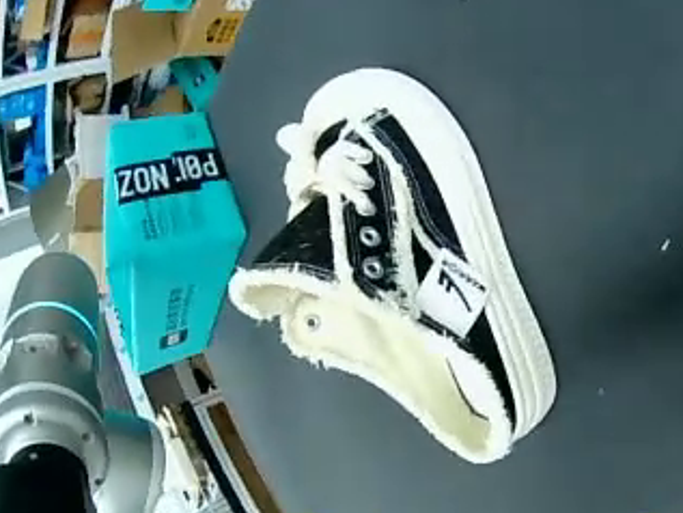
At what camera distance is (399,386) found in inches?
10.48

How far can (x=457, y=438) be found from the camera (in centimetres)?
24.5

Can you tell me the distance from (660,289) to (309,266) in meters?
0.17

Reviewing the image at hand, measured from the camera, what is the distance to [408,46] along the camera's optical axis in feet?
0.97

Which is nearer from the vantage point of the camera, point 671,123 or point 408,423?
point 671,123

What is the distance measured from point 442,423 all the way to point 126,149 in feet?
1.66

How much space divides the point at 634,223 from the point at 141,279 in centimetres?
48.7

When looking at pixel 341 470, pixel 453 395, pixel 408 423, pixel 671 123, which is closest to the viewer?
pixel 671 123

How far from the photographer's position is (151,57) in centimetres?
141.6

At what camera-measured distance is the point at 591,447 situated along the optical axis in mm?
218

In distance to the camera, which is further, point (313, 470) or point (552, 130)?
point (313, 470)

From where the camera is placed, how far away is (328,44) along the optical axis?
0.37 meters

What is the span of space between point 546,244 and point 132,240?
1.387ft

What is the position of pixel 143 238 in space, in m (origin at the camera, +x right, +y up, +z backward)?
(-0.225, 0.030, -0.479)

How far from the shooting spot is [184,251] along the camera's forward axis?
50.5 cm

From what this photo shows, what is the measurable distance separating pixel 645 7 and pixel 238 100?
46.1 cm

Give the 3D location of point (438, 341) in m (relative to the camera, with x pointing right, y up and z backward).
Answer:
(0.047, -0.042, -0.215)

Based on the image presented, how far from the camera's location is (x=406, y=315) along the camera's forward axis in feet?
0.67

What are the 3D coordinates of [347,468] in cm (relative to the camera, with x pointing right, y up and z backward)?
(-0.1, -23.0, -46.3)

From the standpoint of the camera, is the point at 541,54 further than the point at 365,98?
No

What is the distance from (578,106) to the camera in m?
0.20

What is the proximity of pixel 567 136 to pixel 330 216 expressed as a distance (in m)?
0.13

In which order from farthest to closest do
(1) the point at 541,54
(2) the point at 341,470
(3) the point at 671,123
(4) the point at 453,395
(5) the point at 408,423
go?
(2) the point at 341,470 > (5) the point at 408,423 > (4) the point at 453,395 > (1) the point at 541,54 > (3) the point at 671,123
